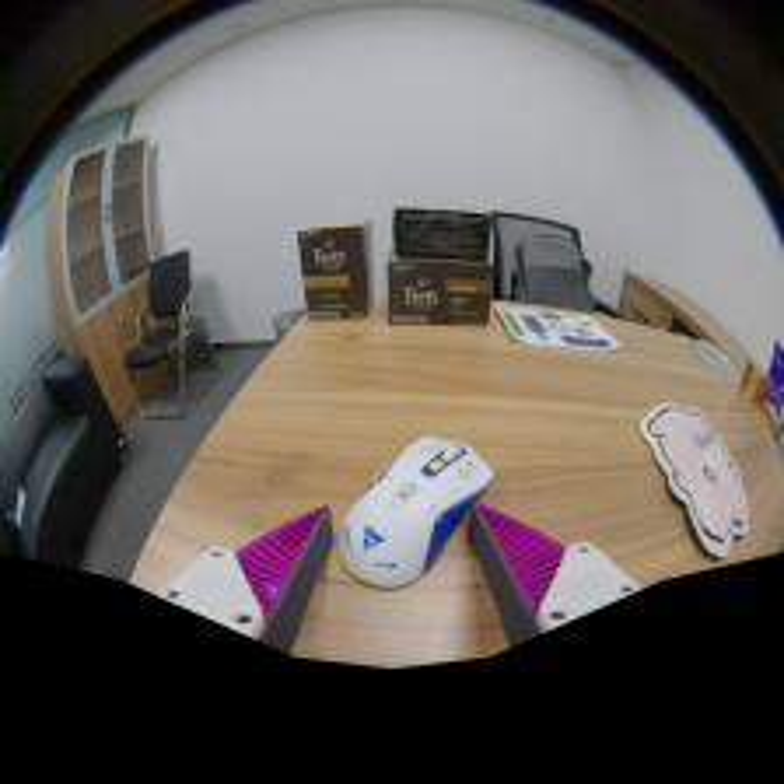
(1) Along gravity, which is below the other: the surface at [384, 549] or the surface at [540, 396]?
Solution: the surface at [540, 396]
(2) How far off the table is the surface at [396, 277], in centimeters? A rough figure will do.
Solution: 8 cm
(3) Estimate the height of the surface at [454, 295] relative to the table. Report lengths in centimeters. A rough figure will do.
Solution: 5 cm
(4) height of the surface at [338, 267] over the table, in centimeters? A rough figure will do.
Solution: 10 cm
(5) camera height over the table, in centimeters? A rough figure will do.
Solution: 21 cm
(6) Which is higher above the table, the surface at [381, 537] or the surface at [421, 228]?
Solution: the surface at [421, 228]
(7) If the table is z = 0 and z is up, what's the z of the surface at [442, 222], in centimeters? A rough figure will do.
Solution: 17 cm
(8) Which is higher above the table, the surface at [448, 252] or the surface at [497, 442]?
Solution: the surface at [448, 252]
